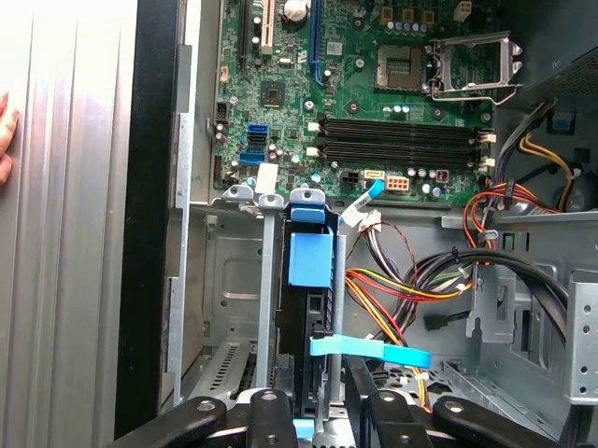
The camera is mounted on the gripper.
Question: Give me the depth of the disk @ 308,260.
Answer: 18.2 cm

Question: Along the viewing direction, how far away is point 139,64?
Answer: 16.4 cm

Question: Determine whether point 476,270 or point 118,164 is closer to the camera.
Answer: point 476,270

